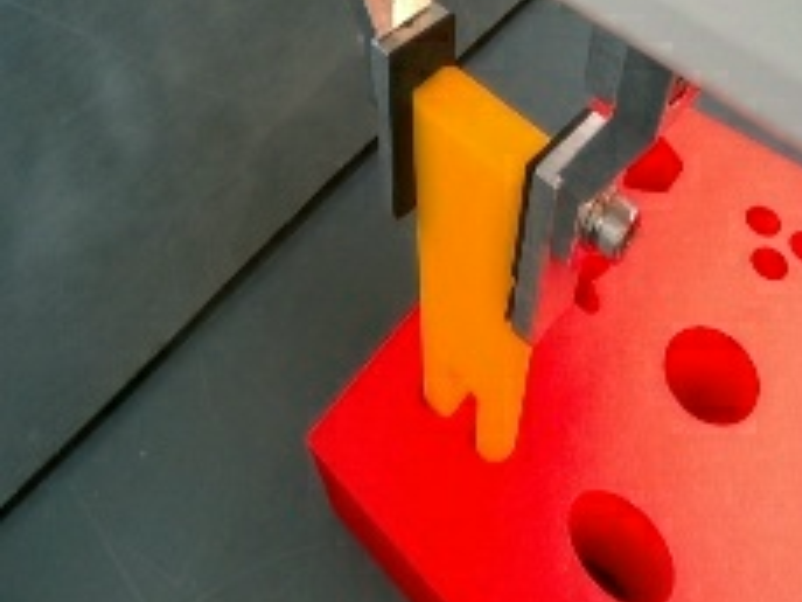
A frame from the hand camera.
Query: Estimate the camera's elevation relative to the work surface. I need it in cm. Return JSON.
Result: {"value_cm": 23.8}
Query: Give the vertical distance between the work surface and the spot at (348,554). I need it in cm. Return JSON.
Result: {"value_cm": 0.0}
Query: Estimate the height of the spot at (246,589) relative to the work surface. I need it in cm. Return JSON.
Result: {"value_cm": 0.0}
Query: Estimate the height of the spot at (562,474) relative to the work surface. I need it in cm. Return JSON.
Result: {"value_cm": 4.9}
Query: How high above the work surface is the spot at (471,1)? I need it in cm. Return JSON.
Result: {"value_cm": 2.1}
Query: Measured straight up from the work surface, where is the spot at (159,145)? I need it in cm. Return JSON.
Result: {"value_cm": 6.0}
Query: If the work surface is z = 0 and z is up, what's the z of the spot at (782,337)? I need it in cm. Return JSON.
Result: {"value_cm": 4.9}
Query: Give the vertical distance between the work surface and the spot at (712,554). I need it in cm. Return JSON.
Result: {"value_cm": 4.9}
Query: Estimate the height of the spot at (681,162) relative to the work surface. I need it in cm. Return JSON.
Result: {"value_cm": 4.7}
